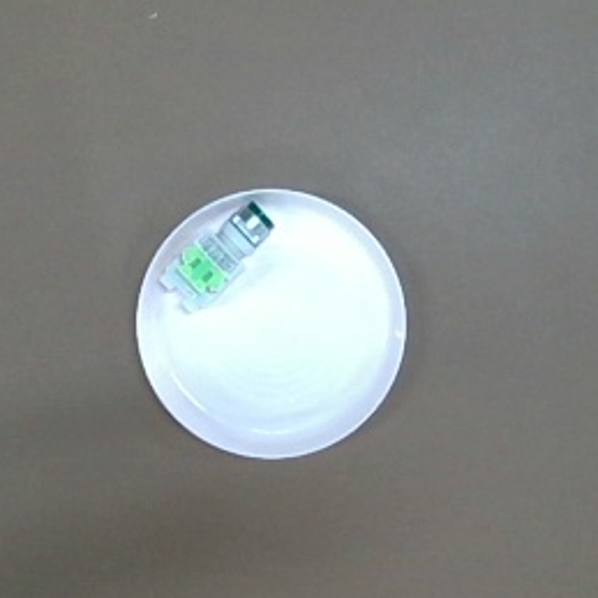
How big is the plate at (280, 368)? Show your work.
True span ≈ 18.5 cm
Edges: (271, 190), (271, 458)
Apparent span = 458 - 190 = 268 px
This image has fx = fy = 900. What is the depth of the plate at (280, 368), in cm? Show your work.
Distance = focal length × true span / apparent span = 900 × 18.5 / 268 = 62.1 cm
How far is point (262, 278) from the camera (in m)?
0.624
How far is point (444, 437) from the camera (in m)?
0.637
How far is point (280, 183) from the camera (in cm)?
61.9
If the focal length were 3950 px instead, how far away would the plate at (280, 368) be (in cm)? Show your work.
Distance = focal length × true span / apparent span = 3950 × 18.5 / 268 = 272.7 cm
